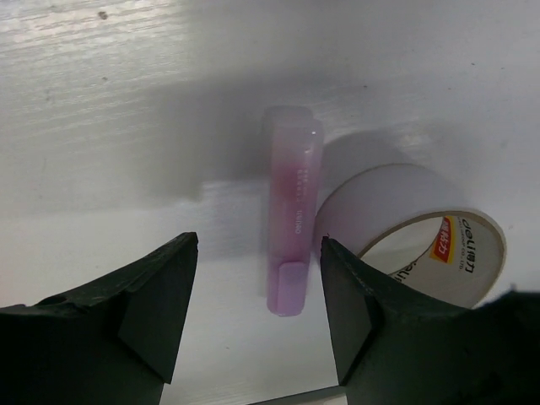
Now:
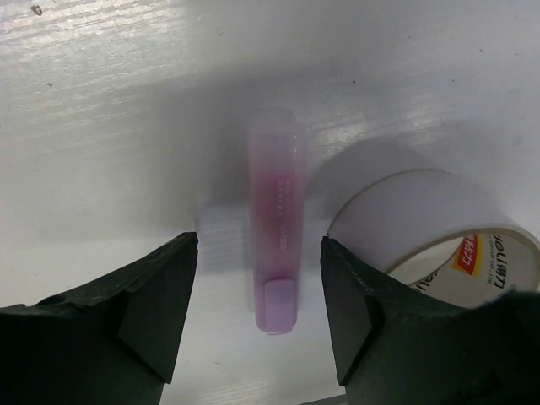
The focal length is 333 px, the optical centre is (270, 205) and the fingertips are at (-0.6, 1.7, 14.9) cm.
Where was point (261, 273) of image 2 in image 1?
[275, 256]
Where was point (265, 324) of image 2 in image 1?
[276, 306]
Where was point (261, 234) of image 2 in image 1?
[279, 219]
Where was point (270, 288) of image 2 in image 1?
[283, 270]
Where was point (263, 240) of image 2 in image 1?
[280, 225]
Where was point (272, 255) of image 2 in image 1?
[288, 239]
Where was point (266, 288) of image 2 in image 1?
[280, 271]
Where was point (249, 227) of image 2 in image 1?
[266, 212]
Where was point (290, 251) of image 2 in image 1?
[304, 236]
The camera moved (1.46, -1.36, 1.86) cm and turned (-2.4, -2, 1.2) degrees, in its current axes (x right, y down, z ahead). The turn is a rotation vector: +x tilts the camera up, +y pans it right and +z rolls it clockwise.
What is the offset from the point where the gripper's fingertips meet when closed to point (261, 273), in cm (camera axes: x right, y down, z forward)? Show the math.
In image 1: (275, 256)
Lens distortion: small
Corrected for the turn = (275, 256) rotated by (2.4, 2, -1.2) degrees = (287, 242)
Parallax in y = 242 − 273 = -31 px
Pixels from centre = 242 − 205 = 37 px
Depth = (focal length × move down − pixels from centre × move ahead) / parallax = (333 × (-1.36) − 37 × 1.86) / (-31) = (-452.88 − 68.82) / (-31) = -521.7 / (-31) = 16.8 cm
Right of the camera = (x − centre x) × depth / focal length = (261 − 270) × 16.8 / 333 = -0.5 cm
Down from the camera = (y − centre y) × depth / focal length = (273 − 205) × 16.8 / 333 = 3.4 cm
From the fingertips = (right, down, depth) − fingertips = (-0.5, 3.4, 16.8) − (-0.6, 1.7, 14.9) = (0.1, 1.7, 1.9) cm
Is that point where the fingertips would close? no
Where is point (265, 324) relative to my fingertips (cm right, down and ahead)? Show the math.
In image 1: (276, 306)
Lens distortion: small
Corrected for the turn = (276, 306) rotated by (2.4, 2, -1.2) degrees = (289, 291)
Parallax in y = 291 − 324 = -33 px
Pixels from centre = 291 − 205 = 86 px
Depth = (focal length × move down − pixels from centre × move ahead) / parallax = (333 × (-1.36) − 86 × 1.86) / (-33) = (-452.88 − 159.96) / (-33) = -612.84 / (-33) = 18.6 cm
Right of the camera = (x − centre x) × depth / focal length = (265 − 270) × 18.6 / 333 = -0.3 cm
Down from the camera = (y − centre y) × depth / focal length = (324 − 205) × 18.6 / 333 = 6.6 cm
From the fingertips = (right, down, depth) − fingertips = (-0.3, 6.6, 18.6) − (-0.6, 1.7, 14.9) = (0.3, 4.9, 3.7) cm
Is that point where the fingertips would close? no
